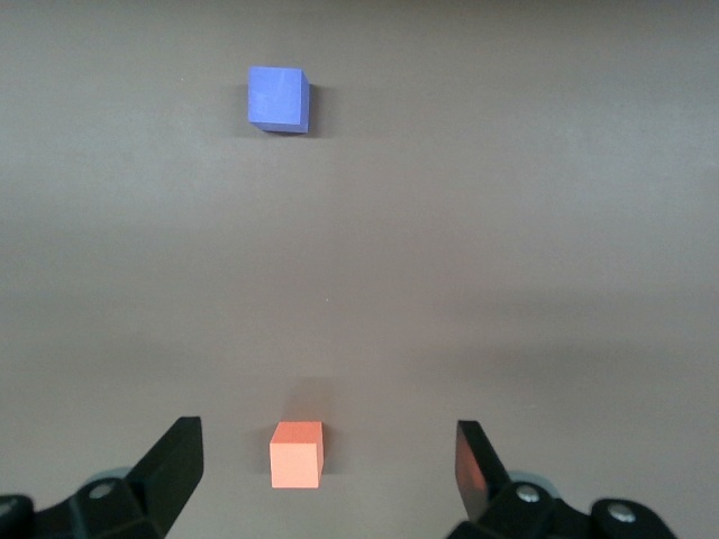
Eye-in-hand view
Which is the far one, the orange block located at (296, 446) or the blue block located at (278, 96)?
the orange block
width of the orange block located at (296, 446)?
roughly 6.9 cm
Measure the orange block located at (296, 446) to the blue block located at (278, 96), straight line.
roughly 42.7 cm
